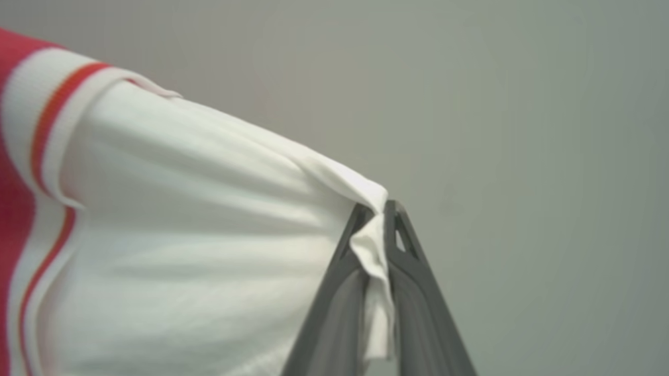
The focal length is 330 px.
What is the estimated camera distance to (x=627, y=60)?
0.766ft

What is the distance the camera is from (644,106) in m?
0.243

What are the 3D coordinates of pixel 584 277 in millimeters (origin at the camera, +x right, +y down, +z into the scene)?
(241, 87, 288)

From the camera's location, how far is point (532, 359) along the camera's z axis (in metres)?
0.318

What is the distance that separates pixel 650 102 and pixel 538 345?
0.254 meters

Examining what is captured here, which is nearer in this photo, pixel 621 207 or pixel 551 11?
pixel 551 11

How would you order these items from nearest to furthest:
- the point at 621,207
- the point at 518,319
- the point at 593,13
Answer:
the point at 593,13 < the point at 621,207 < the point at 518,319

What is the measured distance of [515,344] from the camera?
316 millimetres

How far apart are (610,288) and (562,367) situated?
3.91 inches

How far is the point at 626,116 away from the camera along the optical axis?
24.7 cm

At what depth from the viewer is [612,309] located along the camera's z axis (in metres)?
0.294

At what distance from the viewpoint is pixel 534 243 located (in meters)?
0.287

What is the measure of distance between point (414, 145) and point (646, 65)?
0.665 feet

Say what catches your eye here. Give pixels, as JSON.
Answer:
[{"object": "garment", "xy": [197, 239]}]

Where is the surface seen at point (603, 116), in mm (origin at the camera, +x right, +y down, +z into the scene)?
(230, -61, 250)

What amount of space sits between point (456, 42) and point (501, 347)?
30.0cm

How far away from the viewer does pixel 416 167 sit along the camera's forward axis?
0.288m

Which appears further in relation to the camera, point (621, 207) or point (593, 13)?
point (621, 207)
